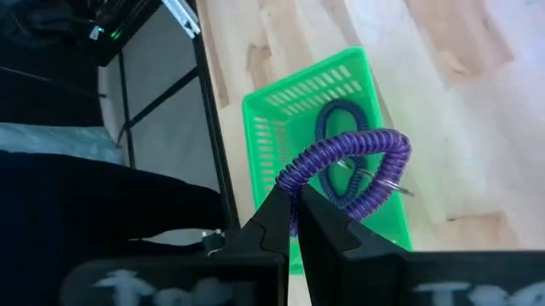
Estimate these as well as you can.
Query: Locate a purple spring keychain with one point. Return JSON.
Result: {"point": [353, 166]}
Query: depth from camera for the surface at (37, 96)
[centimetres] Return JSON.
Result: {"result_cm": 189.8}
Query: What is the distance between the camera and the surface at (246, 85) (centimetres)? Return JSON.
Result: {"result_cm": 32.8}
